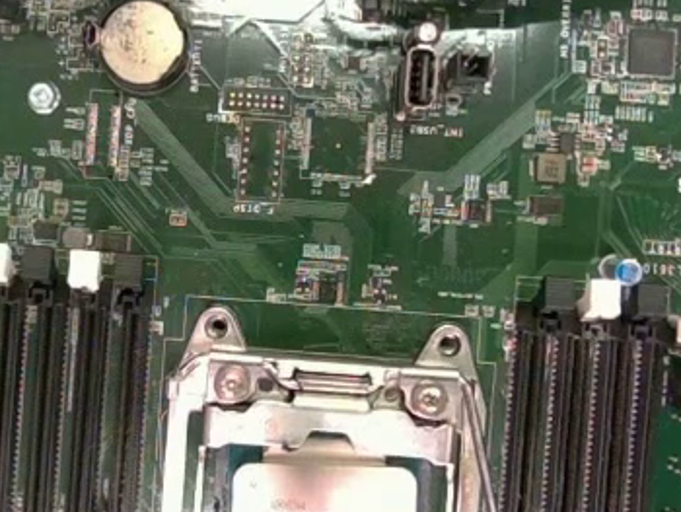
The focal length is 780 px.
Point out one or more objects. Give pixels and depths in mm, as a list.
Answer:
- cpu (306, 487): 179 mm

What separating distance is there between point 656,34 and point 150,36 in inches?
4.80

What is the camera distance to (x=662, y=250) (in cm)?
19.5

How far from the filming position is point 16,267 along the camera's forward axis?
17.1cm

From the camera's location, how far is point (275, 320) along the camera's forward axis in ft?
0.612

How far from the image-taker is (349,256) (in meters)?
0.188

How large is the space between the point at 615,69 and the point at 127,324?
0.133 metres

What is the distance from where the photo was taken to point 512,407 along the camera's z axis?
0.190 metres

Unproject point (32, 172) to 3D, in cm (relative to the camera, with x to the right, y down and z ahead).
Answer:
(-7.5, -2.0, 18.0)

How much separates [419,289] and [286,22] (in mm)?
72

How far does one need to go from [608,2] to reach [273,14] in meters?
0.081

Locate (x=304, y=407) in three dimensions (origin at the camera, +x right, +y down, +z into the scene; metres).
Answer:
(-0.009, 0.035, 0.181)

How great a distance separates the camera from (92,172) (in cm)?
18.2

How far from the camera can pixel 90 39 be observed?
0.175 m

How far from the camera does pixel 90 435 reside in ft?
0.591
